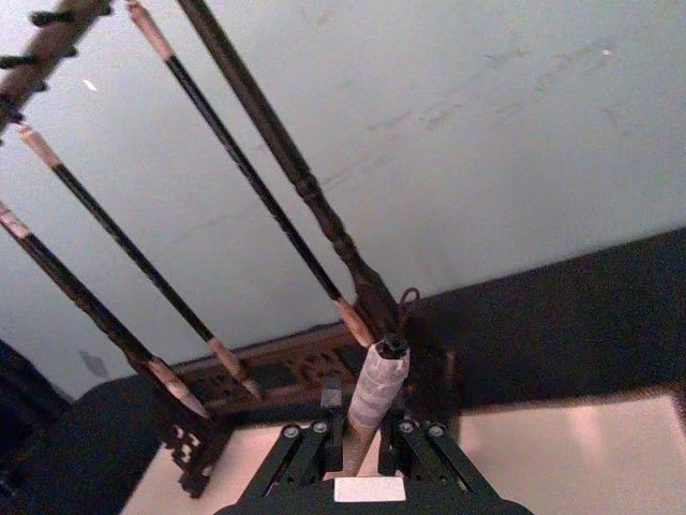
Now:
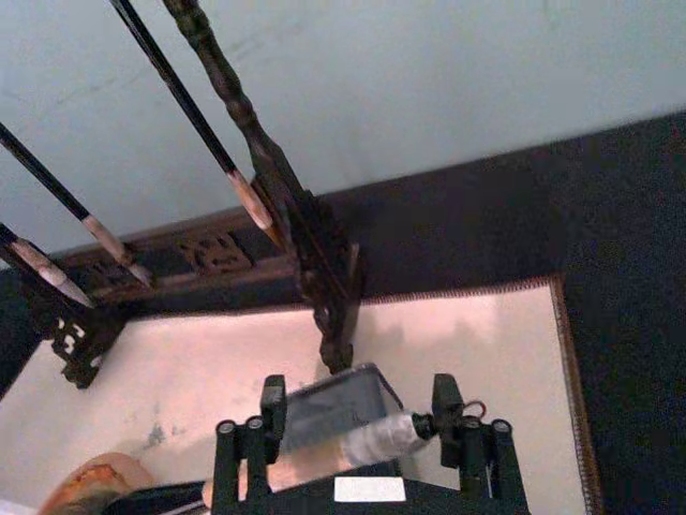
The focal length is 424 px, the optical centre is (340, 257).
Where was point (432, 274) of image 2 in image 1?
[533, 381]
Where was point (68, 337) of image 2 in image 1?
[184, 446]
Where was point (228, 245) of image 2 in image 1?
[332, 360]
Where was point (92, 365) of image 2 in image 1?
[204, 474]
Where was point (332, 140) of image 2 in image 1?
[418, 251]
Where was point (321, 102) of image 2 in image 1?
[405, 220]
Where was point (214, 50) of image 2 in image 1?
[323, 204]
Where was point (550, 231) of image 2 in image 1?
[658, 332]
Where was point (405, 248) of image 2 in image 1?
[501, 354]
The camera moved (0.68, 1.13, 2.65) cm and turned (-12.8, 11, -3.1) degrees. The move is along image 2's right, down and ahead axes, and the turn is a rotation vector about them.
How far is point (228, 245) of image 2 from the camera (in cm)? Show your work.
In image 1: (332, 360)
Lens distortion: small
Without the rotation = (332, 360) rotated by (12.8, -11, 3.1) degrees = (247, 262)
Parallax in x = 247 - 228 = 19 px
Pixels from centre = 247 - 340 = -93 px
Depth = (focal length · move right - pixels from centre · move ahead) / parallax = (424 · 0.68 - (-93) · 2.65) / 19 = (288.32 - (-246.45)) / 19 = 534.77 / 19 = 28.1 cm
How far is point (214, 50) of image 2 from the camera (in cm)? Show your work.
In image 1: (323, 204)
Lens distortion: small
Without the rotation = (323, 204) rotated by (12.8, -11, 3.1) degrees = (242, 97)
Parallax in y = 97 - 50 = 47 px
Pixels from centre = 97 - 257 = -160 px
Depth = (focal length · move down - pixels from centre · move ahead) / parallax = (424 · 1.13 - (-160) · 2.65) / 47 = (479.12 - (-424)) / 47 = 903.12 / 47 = 19.2 cm
